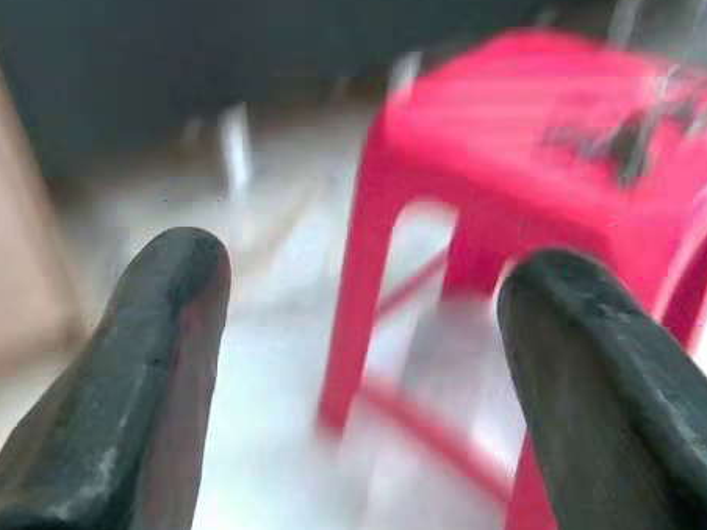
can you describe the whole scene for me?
two dark gripper fingers reach in from the bottom left and bottom right, with a pinkish-red stool behind the right one. some small dark, blurry thing sits on top of the stool. the floor is pale, the far background is dark, and there's a tan surface at the left edge.

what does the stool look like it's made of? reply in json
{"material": "plastic"}

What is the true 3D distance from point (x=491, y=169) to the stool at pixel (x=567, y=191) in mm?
Best guess: 57 mm.

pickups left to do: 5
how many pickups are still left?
there are 5 pickups left.

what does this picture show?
a blurry view past two dark gripper fingers toward a pinkish-red stool with something small and dark on its seat.

